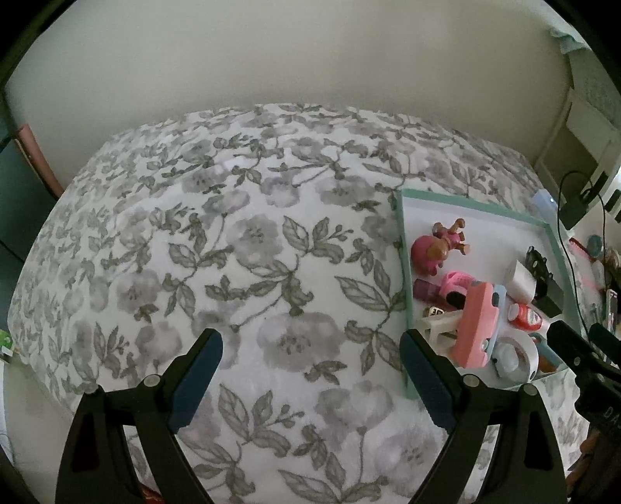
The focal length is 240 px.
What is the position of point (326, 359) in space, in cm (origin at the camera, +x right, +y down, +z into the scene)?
(1.5, 8.4, 20.3)

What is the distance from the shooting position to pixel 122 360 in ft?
0.64

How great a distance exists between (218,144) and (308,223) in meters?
0.27

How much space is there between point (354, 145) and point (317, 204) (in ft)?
0.51

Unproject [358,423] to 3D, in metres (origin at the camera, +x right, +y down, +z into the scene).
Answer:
(0.042, 0.137, 0.173)

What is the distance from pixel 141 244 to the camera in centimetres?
27.3

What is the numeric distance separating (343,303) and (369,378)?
3.02 inches

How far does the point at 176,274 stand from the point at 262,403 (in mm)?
173

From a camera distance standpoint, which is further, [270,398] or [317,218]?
[317,218]

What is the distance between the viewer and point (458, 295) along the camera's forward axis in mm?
188

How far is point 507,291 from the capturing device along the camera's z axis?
213 millimetres

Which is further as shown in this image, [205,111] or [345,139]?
[205,111]

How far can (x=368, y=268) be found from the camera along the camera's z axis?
9.74 inches

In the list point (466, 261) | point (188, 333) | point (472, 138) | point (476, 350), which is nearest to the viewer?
point (476, 350)

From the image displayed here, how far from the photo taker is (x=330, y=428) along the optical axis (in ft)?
0.56

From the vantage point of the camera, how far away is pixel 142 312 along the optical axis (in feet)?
0.74

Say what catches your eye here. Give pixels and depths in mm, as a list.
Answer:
- shallow teal-rimmed cardboard tray (403, 271): 241 mm
- pink-and-blue blocky toy car (479, 322): 144 mm

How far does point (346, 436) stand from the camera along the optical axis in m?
0.17
